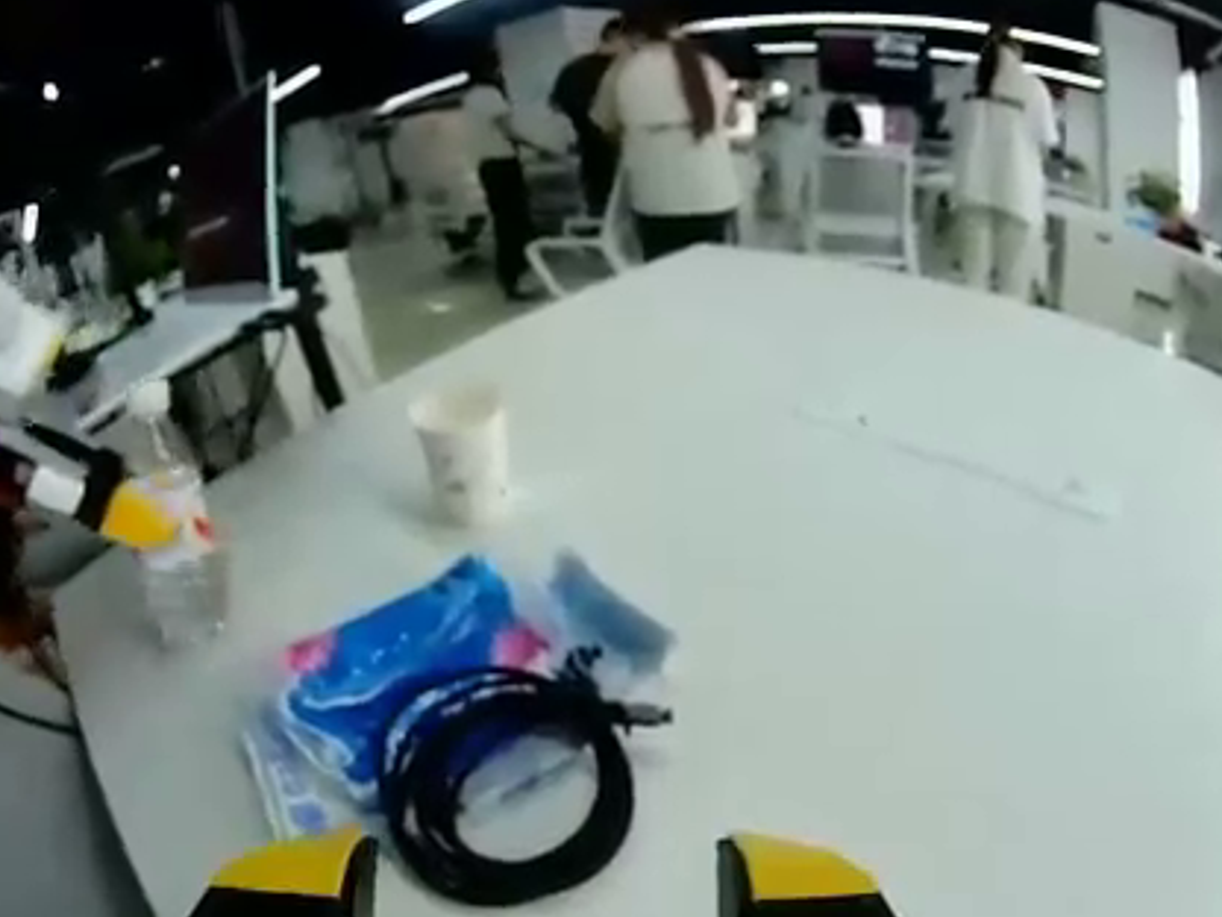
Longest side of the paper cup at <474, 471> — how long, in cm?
9.7 cm
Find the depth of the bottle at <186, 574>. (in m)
0.345 m
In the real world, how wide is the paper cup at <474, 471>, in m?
0.057 m
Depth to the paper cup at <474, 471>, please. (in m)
0.410 m
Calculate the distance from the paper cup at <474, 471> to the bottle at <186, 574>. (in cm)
19.9 cm
